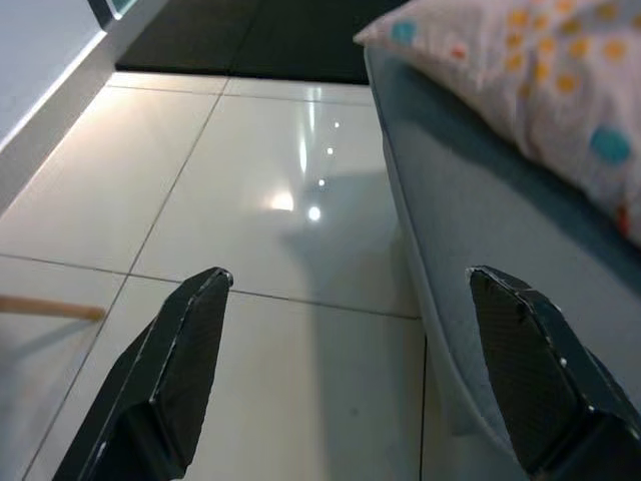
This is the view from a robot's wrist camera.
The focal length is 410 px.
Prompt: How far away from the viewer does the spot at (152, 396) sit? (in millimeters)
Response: 68 mm or so.

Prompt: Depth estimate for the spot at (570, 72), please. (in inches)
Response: I'd estimate 12.5 in.

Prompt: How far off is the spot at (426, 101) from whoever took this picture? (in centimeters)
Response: Looks like 44.4 cm.

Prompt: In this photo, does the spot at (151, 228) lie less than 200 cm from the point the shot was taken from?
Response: yes

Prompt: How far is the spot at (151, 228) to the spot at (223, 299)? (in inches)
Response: Looks like 33.0 in.

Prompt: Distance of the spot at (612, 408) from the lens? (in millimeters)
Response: The depth is 66 mm.

